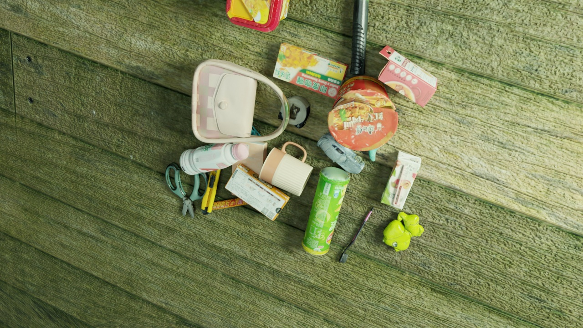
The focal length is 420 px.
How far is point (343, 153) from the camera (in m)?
0.939
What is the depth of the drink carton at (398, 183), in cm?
93.8
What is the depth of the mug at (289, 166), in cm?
100.4
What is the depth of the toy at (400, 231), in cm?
99.0
